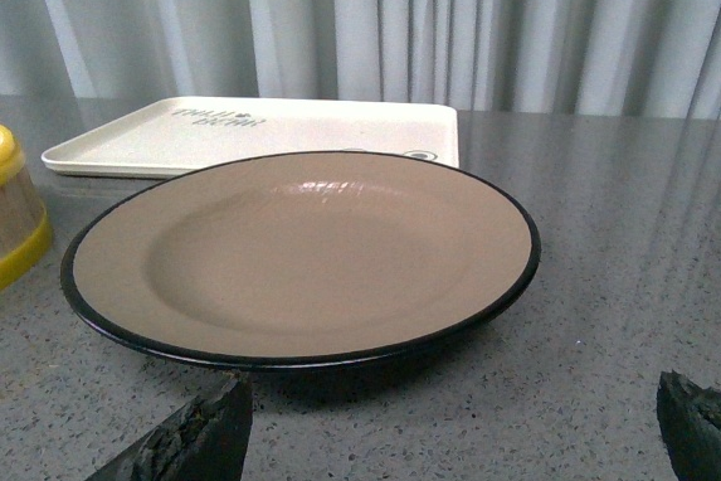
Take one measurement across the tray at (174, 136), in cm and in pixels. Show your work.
True span ≈ 40.2 cm
Edges: (69, 140), (456, 127)
Span in the image = √((456 - 69)² + (140 - 127)²) = 387 px
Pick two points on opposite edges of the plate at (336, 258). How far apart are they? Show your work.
True span ≈ 20.8 cm
Edges: (61, 273), (539, 249)
Span in the image = √((539 - 61)² + (273 - 249)²) = 479 px
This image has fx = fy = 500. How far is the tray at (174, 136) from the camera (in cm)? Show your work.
Depth = focal length · true span / span in the image = 500 · 40.2 / 387 = 51.9 cm
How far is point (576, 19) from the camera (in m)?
0.64
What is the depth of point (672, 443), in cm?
9.5
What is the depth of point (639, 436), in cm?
20.0
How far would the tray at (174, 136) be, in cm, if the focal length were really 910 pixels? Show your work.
Depth = focal length · true span / span in the image = 910 · 40.2 / 387 = 94.5 cm
